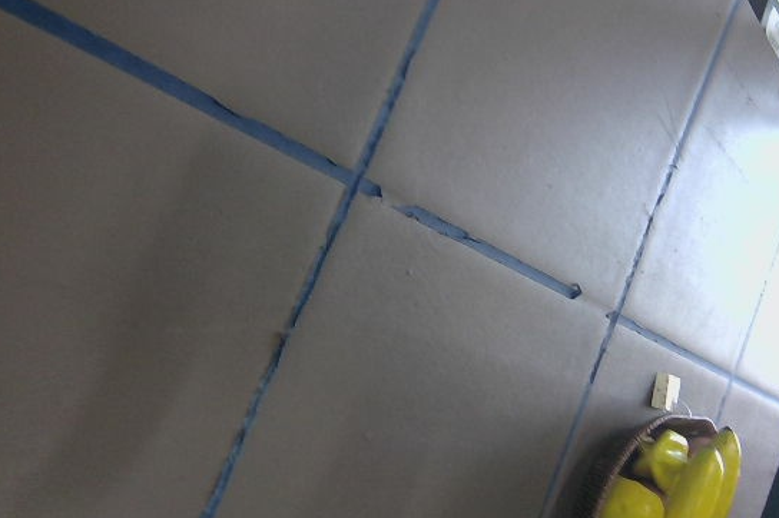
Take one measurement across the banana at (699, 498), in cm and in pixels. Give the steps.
Physical span: about 4.6 cm
Edges: (671, 490), (715, 504)
Span in pixels = sqrt((715 - 671)^2 + (504 - 490)^2) = 46 px
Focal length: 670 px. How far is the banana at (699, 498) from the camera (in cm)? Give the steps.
Distance from the camera = focal length * physical span / span in pixels = 670 * 4.6 / 46 = 67.0 cm
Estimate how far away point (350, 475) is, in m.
0.479
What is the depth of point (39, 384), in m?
0.323
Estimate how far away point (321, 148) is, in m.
0.408
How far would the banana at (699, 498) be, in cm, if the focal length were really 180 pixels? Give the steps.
Distance from the camera = focal length * physical span / span in pixels = 180 * 4.6 / 46 = 18.0 cm
